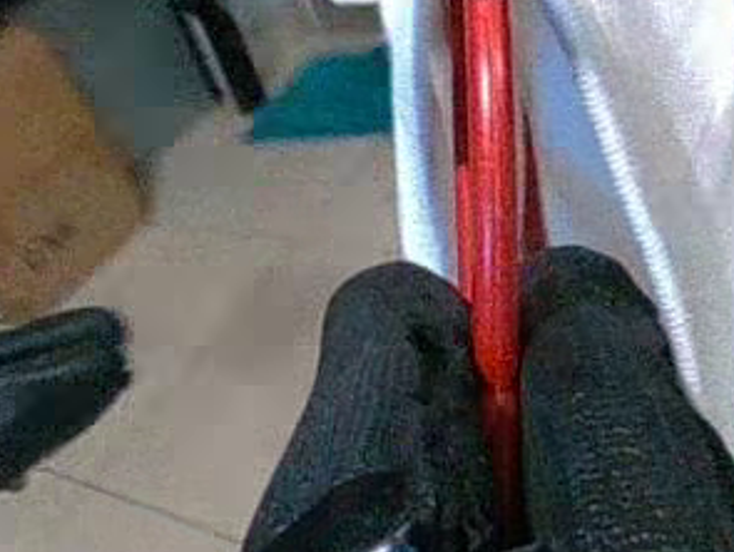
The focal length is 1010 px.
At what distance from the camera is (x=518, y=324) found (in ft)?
0.270

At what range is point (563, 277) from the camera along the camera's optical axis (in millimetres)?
88

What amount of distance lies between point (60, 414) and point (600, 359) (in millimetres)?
221

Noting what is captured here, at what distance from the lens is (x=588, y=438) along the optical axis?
6.7 centimetres

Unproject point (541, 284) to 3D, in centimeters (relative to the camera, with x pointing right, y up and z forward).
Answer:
(1.5, -0.1, 8.8)

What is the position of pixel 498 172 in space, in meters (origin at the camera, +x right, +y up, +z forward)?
(0.011, 0.009, 0.086)

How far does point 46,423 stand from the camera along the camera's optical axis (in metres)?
0.269

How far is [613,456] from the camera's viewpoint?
0.065 m

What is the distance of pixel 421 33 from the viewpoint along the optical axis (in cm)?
12.1

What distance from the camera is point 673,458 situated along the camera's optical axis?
6.4cm

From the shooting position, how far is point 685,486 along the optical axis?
0.205 ft

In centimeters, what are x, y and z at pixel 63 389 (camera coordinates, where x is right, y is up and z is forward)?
(-7.9, -2.9, 26.8)

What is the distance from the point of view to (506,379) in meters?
0.079
